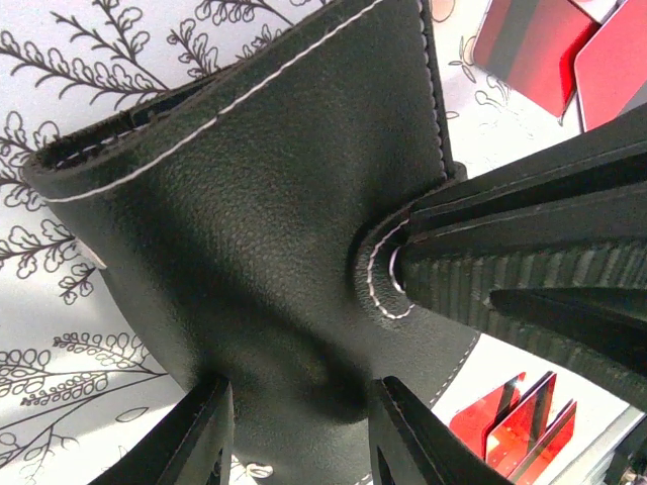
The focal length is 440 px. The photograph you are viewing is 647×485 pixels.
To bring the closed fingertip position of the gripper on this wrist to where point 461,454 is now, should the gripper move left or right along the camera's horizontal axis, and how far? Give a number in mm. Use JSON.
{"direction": "right", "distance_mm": 24}

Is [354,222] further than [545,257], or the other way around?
[354,222]

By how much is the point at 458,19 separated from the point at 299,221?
65 millimetres

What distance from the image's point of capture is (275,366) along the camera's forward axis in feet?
0.290

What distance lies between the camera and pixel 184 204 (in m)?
0.065

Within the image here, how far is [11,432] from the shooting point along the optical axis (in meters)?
0.076

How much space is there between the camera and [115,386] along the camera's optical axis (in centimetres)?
8.5

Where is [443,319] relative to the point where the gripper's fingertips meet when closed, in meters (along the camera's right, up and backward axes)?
(0.037, 0.013, -0.027)

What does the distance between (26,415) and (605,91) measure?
0.185m

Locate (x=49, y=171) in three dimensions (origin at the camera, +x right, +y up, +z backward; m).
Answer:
(-0.038, 0.010, -0.058)

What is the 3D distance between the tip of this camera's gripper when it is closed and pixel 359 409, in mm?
21

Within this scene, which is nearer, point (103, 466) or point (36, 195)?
point (36, 195)

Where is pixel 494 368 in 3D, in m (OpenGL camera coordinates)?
(0.072, -0.053, -0.189)

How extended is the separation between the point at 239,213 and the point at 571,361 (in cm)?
6.5

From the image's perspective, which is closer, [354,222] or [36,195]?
[36,195]

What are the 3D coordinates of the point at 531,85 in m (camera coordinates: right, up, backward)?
(0.060, 0.045, -0.129)

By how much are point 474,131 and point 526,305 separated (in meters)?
0.058

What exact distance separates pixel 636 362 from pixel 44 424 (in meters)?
0.107

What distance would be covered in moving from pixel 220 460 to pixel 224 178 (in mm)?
58

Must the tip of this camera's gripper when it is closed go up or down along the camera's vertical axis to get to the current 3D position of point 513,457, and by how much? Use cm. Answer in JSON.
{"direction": "down", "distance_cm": 8.4}

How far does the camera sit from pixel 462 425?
19.2 centimetres

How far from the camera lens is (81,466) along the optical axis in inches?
3.43

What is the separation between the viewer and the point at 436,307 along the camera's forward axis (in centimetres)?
8.7

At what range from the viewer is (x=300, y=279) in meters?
0.083

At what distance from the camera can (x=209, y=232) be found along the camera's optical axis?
0.225ft
